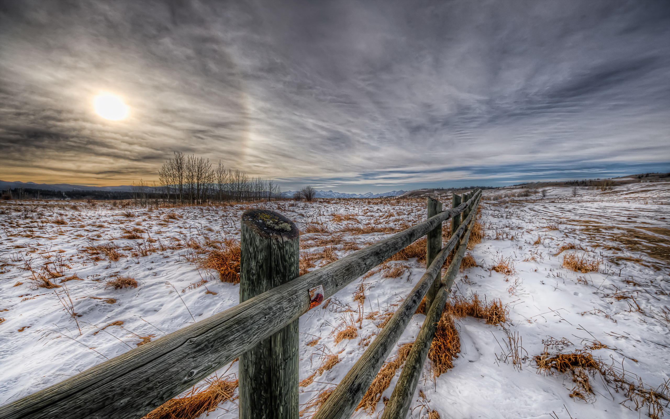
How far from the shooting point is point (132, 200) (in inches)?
1682

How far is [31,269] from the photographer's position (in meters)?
5.15

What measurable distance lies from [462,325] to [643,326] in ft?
6.77

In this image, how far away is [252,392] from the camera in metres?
1.10

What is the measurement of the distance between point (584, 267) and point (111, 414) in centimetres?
641

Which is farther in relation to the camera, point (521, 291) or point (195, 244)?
point (195, 244)

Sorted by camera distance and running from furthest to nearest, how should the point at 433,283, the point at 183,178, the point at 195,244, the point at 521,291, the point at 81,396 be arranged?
the point at 183,178
the point at 195,244
the point at 521,291
the point at 433,283
the point at 81,396

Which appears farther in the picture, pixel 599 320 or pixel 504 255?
pixel 504 255

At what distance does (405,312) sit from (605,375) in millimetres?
2002

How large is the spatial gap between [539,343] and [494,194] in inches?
2264

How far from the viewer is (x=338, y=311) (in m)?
3.68

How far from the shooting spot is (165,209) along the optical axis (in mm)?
17156

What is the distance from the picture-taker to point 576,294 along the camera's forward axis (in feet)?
11.9

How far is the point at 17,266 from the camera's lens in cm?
539

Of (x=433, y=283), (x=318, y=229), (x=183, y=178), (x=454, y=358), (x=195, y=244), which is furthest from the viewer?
(x=183, y=178)

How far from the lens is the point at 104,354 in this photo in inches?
110

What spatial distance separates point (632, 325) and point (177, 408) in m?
5.20

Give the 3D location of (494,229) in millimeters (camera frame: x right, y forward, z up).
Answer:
(5643, 8188, -708)

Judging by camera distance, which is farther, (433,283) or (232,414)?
(433,283)

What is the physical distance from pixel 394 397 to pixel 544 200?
118 ft

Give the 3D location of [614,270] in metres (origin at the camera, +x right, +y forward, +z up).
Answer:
(5.05, 4.17, -1.10)

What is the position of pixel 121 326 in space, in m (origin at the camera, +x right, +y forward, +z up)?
(-3.08, 3.35, -1.70)

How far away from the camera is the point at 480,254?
5738mm
